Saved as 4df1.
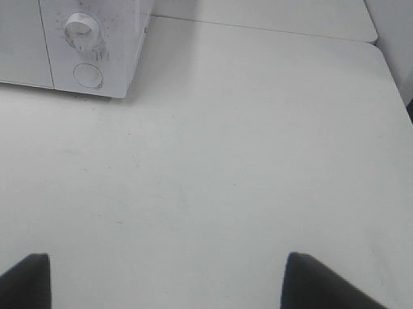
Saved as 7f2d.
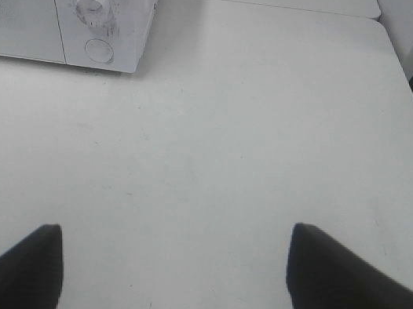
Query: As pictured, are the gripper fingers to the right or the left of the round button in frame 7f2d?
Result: right
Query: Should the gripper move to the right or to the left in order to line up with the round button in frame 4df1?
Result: left
